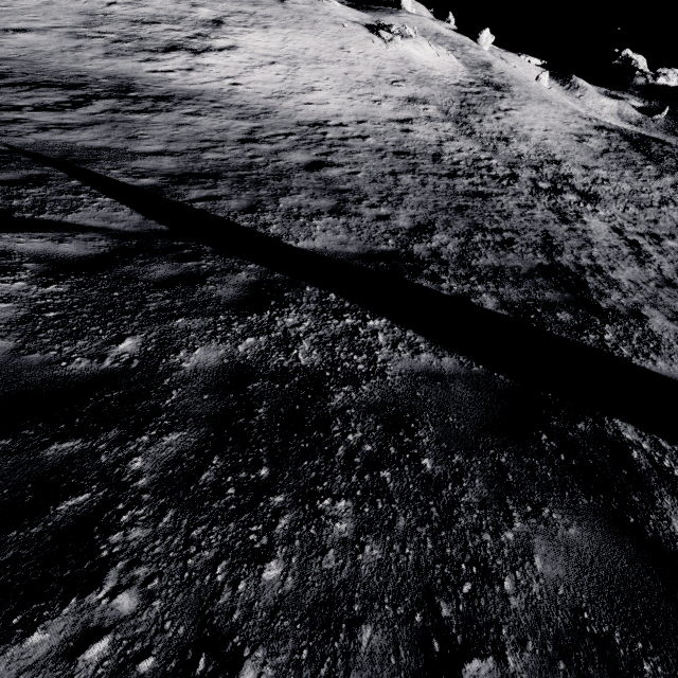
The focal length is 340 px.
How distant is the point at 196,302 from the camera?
3789mm

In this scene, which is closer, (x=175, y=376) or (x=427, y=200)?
(x=175, y=376)

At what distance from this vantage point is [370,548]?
1748 mm

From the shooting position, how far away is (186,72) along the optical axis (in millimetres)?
17969

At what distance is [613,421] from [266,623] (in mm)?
3736

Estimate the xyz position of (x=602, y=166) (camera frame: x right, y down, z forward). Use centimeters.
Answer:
(1708, -1117, 2200)

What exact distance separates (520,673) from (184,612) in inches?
54.8

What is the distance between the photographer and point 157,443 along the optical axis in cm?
209

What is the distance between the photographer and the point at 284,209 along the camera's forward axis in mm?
7766

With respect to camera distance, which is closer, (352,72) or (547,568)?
(547,568)

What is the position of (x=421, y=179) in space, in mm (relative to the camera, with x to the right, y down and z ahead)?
(3126, -6070, 12906)

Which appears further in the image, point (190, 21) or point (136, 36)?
point (190, 21)

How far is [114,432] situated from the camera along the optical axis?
2.10 metres

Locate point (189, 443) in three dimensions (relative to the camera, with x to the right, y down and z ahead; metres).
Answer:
(-0.95, 0.66, 2.14)

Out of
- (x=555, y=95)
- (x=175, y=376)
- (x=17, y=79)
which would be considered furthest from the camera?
(x=555, y=95)

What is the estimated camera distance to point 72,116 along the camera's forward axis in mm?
11602

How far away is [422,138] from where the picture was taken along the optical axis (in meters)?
18.2

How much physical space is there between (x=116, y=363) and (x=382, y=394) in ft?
7.33

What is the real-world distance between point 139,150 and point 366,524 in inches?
482

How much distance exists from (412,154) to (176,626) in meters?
17.8

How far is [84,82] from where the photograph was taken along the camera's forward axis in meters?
14.4

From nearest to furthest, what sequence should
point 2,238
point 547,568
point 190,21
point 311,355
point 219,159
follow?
point 547,568, point 311,355, point 2,238, point 219,159, point 190,21

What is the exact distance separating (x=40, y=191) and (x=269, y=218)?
404 centimetres
